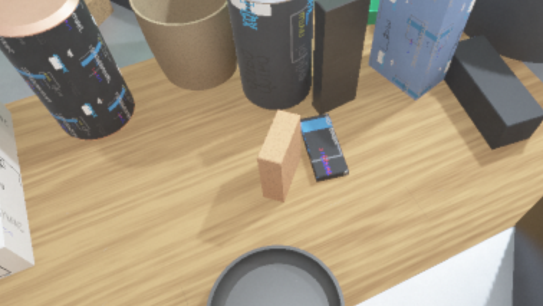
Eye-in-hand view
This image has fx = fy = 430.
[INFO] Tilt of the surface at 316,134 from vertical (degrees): 90
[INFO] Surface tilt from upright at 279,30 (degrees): 0
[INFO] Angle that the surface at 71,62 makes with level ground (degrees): 90
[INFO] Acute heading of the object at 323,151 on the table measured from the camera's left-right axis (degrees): 78
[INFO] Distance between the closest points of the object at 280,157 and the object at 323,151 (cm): 0.7
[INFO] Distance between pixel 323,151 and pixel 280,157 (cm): 7.3
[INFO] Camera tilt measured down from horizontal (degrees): 56
